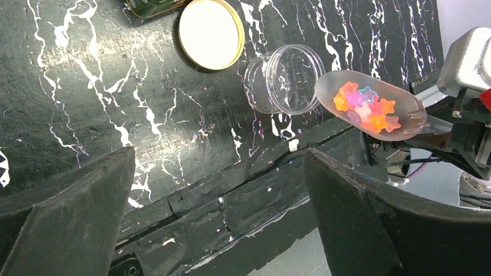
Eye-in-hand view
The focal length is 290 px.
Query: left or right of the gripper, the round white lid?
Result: Left.
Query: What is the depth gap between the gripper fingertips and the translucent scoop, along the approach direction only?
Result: 12.7 cm.
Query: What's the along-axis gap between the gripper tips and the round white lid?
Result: 22.0 cm.
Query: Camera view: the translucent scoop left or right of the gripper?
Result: Right.
